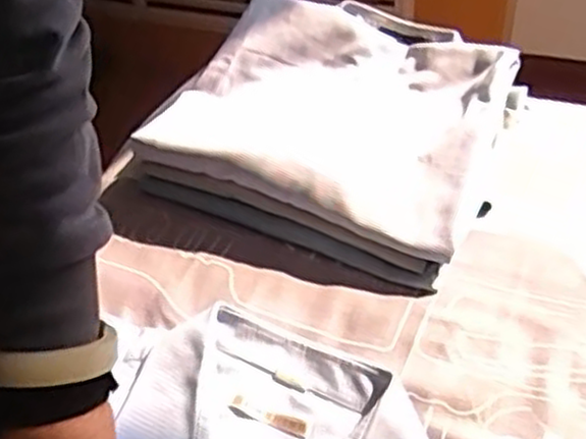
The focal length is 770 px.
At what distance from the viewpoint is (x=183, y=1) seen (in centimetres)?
154.1

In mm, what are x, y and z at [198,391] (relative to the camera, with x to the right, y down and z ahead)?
(-66, 120, 532)

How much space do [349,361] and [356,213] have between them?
0.120 metres

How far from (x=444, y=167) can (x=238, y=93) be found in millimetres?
216

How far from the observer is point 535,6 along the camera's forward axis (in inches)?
58.37

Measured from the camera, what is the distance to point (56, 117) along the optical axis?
0.329 meters

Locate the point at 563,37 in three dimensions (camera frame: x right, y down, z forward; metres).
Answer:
(0.522, -0.353, 1.512)

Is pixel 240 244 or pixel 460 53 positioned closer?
pixel 240 244

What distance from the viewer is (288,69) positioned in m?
0.736

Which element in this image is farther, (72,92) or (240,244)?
(240,244)

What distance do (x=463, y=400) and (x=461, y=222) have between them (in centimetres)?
16.1

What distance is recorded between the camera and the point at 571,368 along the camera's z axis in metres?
0.534

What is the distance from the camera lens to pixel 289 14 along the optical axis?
0.751 m

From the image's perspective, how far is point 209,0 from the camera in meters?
1.535

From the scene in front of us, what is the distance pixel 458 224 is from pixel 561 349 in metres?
0.129

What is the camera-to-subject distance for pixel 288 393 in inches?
20.84

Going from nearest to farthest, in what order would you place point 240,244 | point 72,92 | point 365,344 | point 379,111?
point 72,92, point 365,344, point 240,244, point 379,111

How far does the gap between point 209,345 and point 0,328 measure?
8.98 inches

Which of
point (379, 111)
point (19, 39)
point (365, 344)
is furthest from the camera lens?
point (379, 111)

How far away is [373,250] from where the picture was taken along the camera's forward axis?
59.8cm

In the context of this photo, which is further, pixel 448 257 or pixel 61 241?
pixel 448 257

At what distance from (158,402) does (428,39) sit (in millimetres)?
440

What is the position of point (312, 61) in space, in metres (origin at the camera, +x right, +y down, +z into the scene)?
(0.019, -0.152, 0.742)
